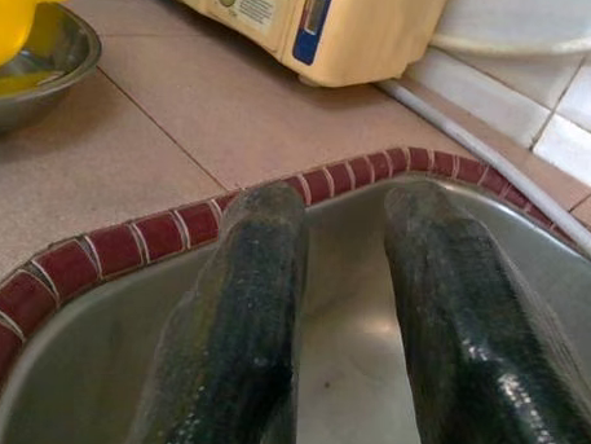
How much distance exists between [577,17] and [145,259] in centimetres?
34.0

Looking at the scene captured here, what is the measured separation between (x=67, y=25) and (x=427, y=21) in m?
0.25

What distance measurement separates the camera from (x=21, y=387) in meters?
0.17

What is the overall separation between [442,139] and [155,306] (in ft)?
0.79

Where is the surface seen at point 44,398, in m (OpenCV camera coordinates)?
(-0.083, 0.058, 0.180)

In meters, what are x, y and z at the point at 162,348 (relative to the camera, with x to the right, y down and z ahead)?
(-0.016, 0.015, 0.065)

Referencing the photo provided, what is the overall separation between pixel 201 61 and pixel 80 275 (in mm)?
207

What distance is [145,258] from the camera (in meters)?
0.21

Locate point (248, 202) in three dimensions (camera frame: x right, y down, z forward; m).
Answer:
(-0.008, -0.003, 0.088)

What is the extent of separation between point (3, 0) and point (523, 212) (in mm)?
309

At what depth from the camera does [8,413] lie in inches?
6.29

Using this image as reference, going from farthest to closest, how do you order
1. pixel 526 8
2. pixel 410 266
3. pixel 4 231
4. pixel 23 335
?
pixel 526 8, pixel 4 231, pixel 23 335, pixel 410 266

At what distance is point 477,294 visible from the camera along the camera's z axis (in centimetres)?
6.2

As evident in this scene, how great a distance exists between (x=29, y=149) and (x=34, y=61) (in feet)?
0.23

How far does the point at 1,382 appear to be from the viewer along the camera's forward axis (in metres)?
0.16

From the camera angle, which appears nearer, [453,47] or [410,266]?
[410,266]

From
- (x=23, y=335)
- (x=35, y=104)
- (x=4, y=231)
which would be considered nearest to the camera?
(x=23, y=335)

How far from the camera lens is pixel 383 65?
0.36 metres

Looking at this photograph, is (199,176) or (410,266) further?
(199,176)

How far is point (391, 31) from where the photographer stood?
33.8cm

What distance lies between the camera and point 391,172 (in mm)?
326

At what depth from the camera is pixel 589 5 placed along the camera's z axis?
34.5 centimetres

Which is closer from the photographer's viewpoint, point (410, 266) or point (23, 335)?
point (410, 266)
